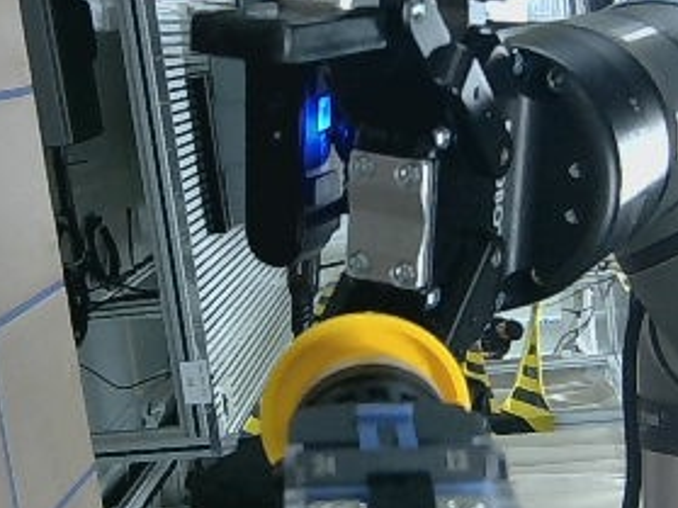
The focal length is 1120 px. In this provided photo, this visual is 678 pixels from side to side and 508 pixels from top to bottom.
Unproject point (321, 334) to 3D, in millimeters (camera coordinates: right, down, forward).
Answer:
(-3, 15, 205)

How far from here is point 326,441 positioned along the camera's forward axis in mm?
156

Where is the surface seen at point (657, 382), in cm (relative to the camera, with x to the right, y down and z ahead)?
(14.1, 5.7, 50.6)

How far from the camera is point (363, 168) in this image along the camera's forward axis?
0.250 meters

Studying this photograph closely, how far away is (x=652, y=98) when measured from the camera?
323 mm

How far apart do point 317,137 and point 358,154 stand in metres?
0.033

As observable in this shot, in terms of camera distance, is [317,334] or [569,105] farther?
[569,105]

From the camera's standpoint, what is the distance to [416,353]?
204mm

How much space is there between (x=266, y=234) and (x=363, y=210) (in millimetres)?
60

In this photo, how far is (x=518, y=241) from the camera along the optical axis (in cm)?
29.6

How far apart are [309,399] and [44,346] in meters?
1.170

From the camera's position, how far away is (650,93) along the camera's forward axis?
32.3 cm

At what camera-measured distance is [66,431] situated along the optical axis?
53.34 inches

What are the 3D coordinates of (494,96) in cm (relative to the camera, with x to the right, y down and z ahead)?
(3.8, -3.9, 27.6)

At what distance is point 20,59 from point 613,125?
1.123 meters

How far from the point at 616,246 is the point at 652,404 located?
0.224m

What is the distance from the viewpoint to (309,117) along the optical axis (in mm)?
274

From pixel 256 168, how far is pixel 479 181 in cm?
6.3

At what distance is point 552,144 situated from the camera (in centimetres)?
29.2
